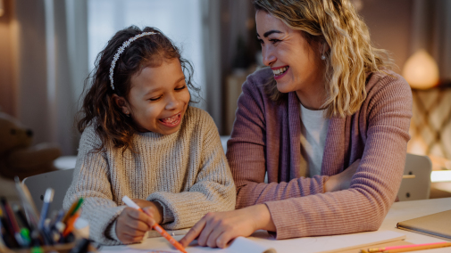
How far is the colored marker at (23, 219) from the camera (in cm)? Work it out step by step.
Edges: (17, 205), (28, 229)
Real size across the line of sight ≈ 3.8 cm
Apparent size = √((28 - 17)² + (229 - 205)²) = 26 px
Focal length ≈ 500 px
Distance = focal length × real size / apparent size = 500 × 3.8 / 26 = 73.1 cm
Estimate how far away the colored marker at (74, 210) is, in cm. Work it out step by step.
Edges: (82, 197), (63, 222)
Real size across the line of sight ≈ 4.5 cm
Apparent size = √((82 - 63)² + (222 - 197)²) = 31 px
Distance = focal length × real size / apparent size = 500 × 4.5 / 31 = 72.6 cm
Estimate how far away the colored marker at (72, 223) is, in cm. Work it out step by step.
Edges: (76, 212), (64, 237)
Real size across the line of sight ≈ 3.9 cm
Apparent size = √((76 - 64)² + (237 - 212)²) = 28 px
Distance = focal length × real size / apparent size = 500 × 3.9 / 28 = 69.6 cm
